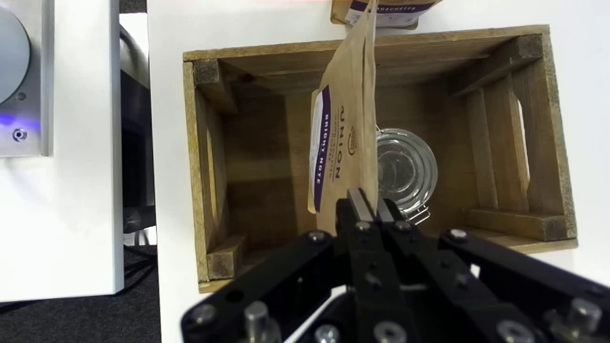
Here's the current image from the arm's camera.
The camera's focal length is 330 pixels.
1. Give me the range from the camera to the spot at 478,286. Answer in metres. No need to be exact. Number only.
0.09
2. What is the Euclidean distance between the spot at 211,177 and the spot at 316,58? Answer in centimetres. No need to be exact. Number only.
16
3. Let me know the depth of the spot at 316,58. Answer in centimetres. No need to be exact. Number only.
32
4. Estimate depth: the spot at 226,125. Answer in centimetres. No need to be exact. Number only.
43
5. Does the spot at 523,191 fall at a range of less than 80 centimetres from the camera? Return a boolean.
True
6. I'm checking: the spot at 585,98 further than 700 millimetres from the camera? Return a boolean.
False
